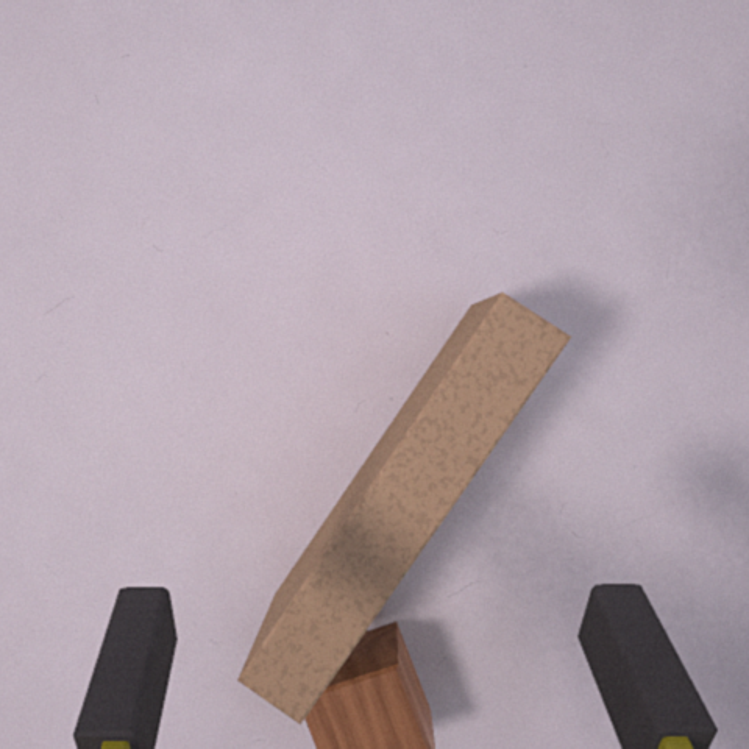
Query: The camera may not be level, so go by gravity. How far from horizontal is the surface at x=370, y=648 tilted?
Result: 90°
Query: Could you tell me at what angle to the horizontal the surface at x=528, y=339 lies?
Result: 0°
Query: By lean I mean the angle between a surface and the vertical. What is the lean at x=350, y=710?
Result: 90°
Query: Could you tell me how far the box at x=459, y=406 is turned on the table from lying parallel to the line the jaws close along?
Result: 56°
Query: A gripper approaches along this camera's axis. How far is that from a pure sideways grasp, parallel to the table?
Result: 87°
